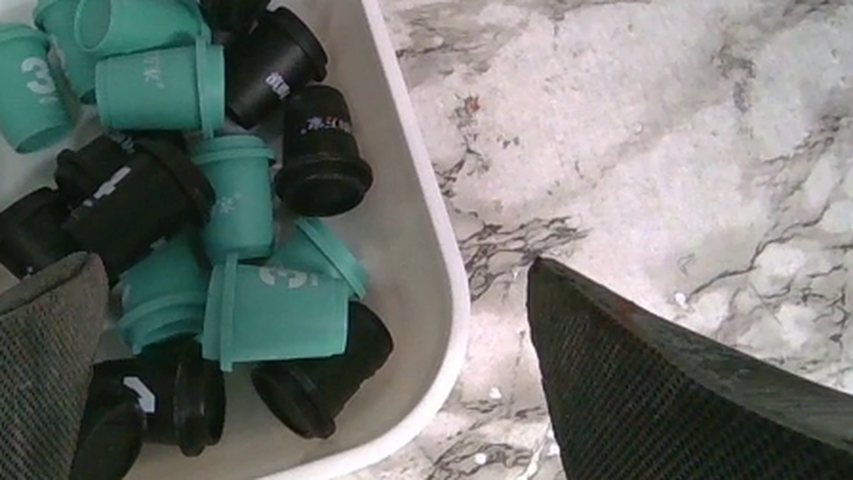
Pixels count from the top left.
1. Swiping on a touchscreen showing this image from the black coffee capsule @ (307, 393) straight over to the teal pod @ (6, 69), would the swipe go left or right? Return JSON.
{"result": "left"}
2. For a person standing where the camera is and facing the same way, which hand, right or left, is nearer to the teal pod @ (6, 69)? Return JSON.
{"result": "left"}
